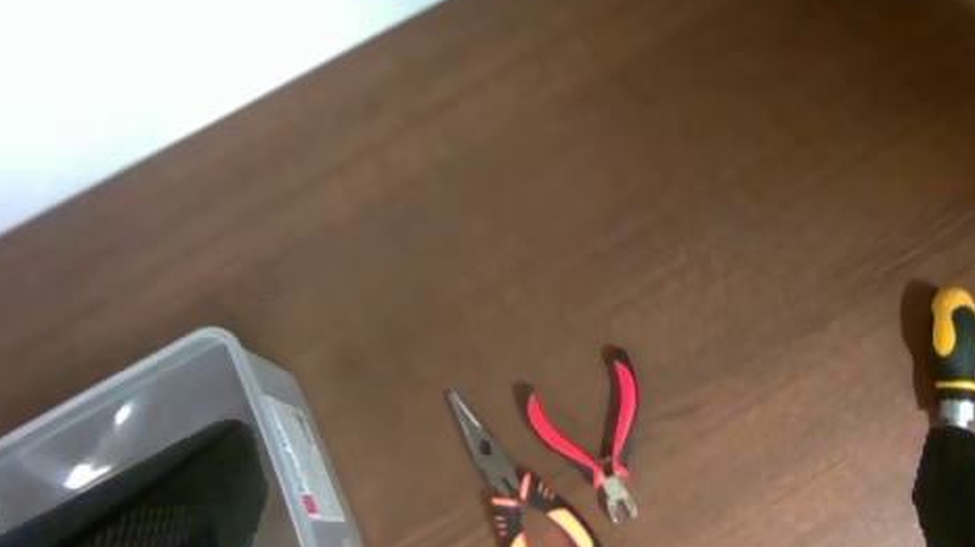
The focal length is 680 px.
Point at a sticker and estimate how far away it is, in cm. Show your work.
Position in the image: (302, 453)
Edges: (284, 403), (328, 521)
Size in the image = √((328 - 284)² + (521 - 403)²) = 126 px
Real size ≈ 8.1 cm
Distance = focal length · real size / size in the image = 680 · 8.1 / 126 = 43.7 cm
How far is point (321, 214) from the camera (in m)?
0.549
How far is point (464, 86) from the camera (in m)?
0.586
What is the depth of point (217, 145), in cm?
58.6
